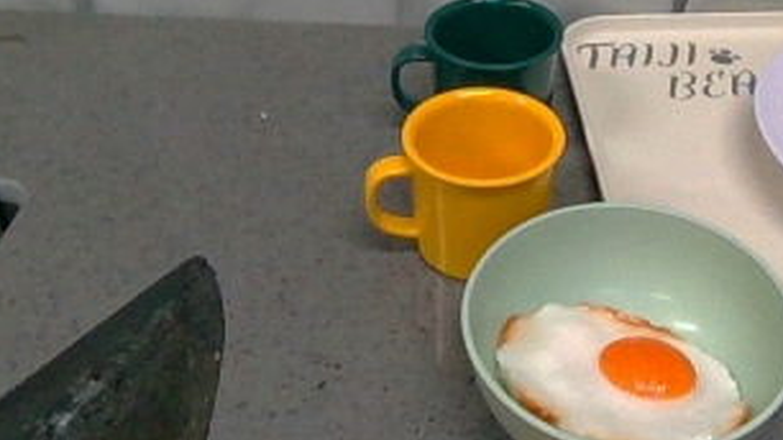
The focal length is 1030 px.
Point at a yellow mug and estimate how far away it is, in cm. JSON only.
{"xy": [482, 147], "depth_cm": 51.1}
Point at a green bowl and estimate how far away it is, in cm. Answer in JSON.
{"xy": [664, 267], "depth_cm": 45.9}
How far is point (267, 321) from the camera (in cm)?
46.8
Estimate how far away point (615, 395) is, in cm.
40.6
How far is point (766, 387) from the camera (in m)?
0.401
